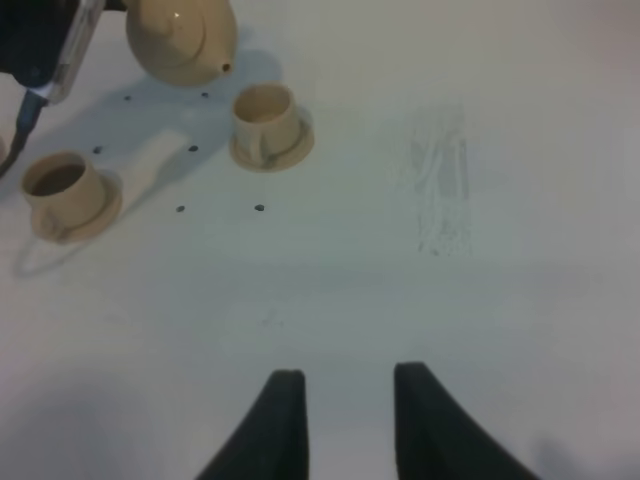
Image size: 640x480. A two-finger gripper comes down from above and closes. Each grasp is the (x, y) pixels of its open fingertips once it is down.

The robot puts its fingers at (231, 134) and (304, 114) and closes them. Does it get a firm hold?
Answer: Yes

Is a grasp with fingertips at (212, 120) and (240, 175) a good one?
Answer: No

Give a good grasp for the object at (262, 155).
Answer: [[225, 140], [312, 117]]

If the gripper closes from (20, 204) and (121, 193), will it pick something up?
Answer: Yes

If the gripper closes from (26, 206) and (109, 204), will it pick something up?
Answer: Yes

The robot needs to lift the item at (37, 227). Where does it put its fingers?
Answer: [[19, 230], [116, 174]]

